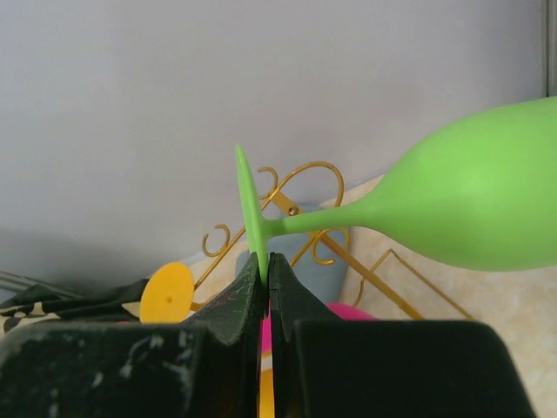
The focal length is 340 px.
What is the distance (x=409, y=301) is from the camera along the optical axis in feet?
1.746

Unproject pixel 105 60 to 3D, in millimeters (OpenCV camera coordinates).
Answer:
(-234, -205, 457)

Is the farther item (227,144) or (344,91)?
(227,144)

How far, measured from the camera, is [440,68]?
512mm

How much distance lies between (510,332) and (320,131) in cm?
40.4

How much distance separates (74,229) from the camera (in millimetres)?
742

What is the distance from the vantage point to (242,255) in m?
0.735

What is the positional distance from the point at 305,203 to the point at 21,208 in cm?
57.2

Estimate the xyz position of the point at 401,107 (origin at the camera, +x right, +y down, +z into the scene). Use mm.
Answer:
(204, -172, 561)

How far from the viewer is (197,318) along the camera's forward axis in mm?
80

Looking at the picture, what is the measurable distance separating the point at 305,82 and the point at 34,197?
0.555 m

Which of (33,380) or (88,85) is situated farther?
(88,85)

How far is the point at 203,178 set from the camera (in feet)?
2.158

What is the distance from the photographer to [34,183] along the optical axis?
2.040ft

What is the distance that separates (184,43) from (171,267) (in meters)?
0.295

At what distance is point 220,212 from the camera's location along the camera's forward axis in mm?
747

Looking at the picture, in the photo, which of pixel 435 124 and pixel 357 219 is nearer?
pixel 357 219
